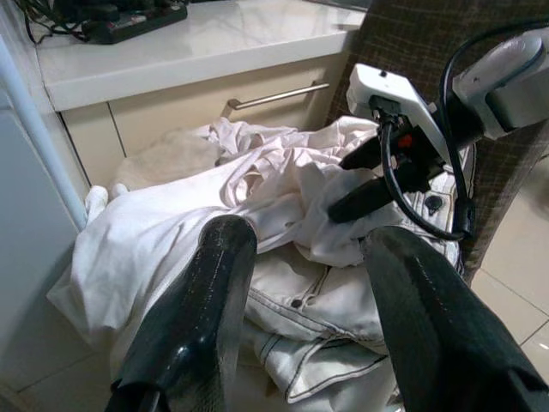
1. Along the optical axis, what's the offset from pixel (383, 284) to pixel (316, 317) (inches)?
6.6 in
2. Determine the distance from pixel (383, 284) to pixel (327, 378). Answer in inches.
8.8 in
3. Say the depth of pixel (327, 378). Answer in inches.
10.9 in
4. Estimate depth: pixel (280, 242). Answer in inches.
12.3 in
5. How much distance separates the camera from pixel (324, 225) (inches)?
11.6 in
